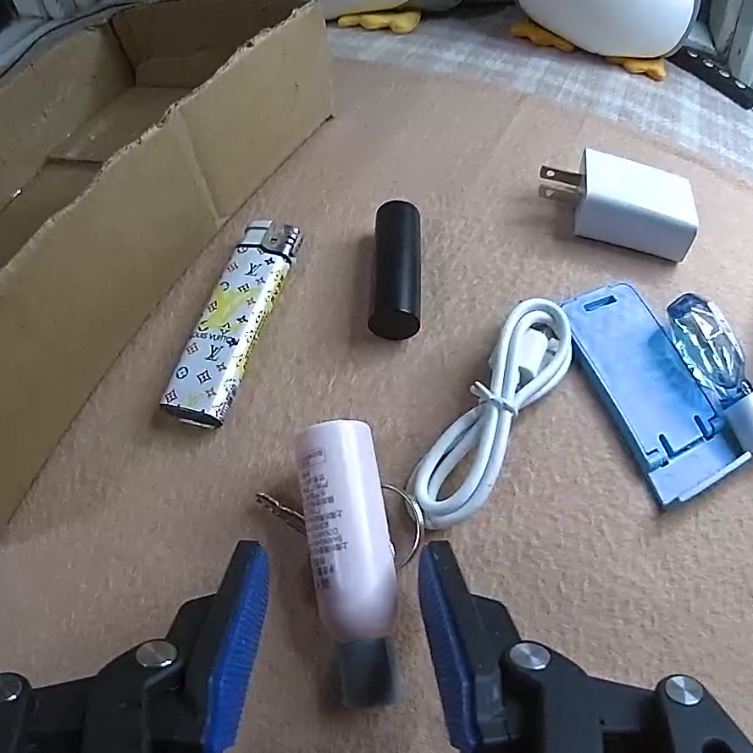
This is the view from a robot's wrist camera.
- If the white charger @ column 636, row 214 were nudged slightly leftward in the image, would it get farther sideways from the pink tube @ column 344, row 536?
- no
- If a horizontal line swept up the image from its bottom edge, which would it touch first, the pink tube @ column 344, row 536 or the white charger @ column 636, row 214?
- the pink tube
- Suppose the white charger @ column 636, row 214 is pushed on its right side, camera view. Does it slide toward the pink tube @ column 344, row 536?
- yes
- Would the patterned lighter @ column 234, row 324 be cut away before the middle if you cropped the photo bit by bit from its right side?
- no
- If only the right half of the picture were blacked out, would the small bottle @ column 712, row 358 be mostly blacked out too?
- yes
